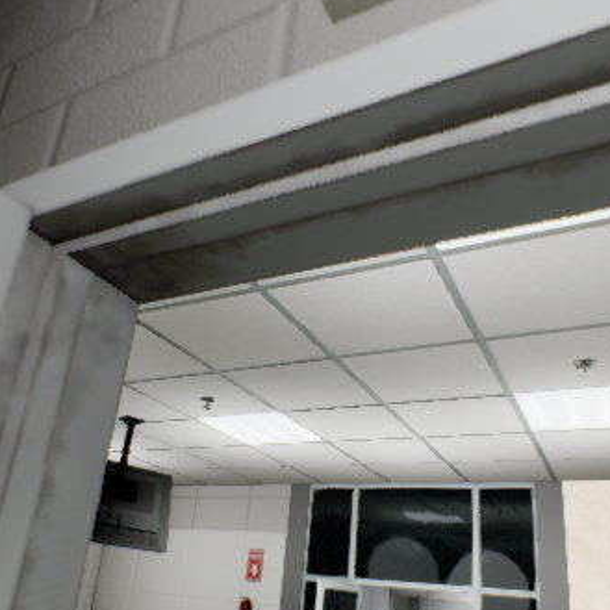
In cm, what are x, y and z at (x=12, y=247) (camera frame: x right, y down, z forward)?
(-37, -7, 75)

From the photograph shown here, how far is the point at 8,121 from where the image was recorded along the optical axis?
3.46 feet

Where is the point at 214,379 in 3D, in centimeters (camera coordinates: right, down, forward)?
(-74, 62, 475)

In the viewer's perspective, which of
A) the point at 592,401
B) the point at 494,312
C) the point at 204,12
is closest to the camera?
the point at 204,12

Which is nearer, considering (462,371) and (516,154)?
(516,154)

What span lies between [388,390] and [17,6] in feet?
12.5

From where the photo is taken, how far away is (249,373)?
180 inches

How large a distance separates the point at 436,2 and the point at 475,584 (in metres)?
7.21

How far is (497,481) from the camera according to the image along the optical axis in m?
7.00

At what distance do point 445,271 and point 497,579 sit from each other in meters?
5.07

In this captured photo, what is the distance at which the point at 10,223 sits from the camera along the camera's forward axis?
76cm

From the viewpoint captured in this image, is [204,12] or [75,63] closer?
[204,12]

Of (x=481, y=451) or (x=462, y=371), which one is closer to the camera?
(x=462, y=371)

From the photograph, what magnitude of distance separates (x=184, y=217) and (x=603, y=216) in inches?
91.3

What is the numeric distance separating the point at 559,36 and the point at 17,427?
726 mm

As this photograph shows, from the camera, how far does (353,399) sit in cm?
489

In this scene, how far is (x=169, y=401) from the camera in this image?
537 centimetres

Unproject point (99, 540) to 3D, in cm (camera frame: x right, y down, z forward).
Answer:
(-203, 233, 555)

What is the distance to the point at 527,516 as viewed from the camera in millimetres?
6772

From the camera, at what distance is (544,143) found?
23.9 inches

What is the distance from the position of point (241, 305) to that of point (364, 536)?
5132mm

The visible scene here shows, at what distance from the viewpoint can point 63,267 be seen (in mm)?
857

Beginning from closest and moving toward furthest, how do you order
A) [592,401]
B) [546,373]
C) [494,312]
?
[494,312]
[546,373]
[592,401]
